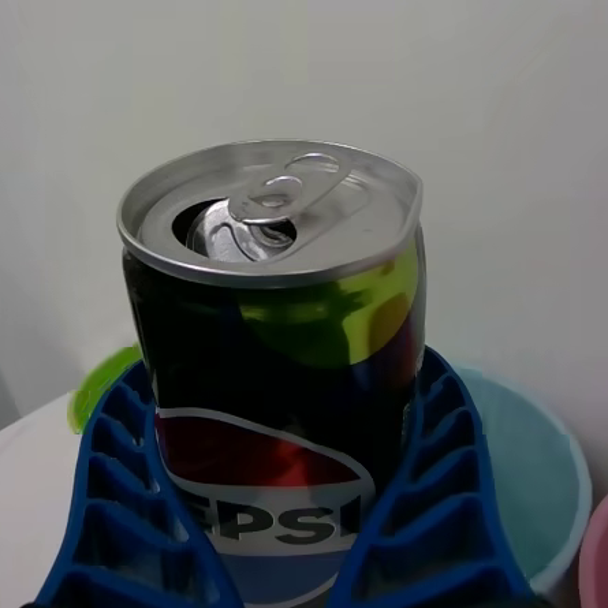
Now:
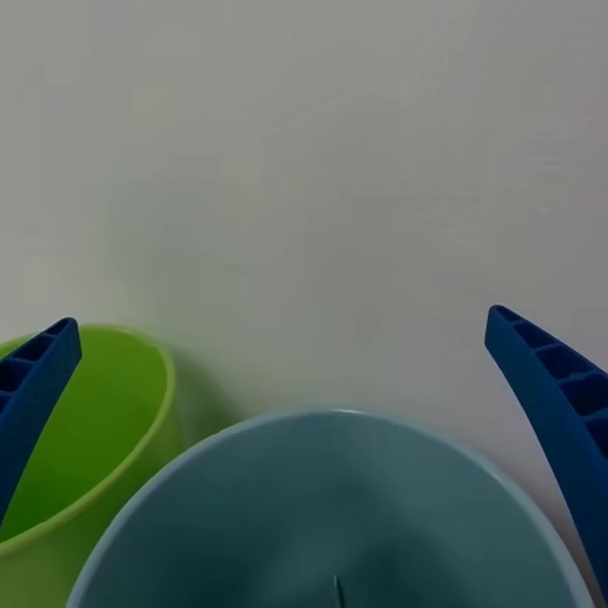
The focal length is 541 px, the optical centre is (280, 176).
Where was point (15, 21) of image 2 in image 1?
[182, 90]
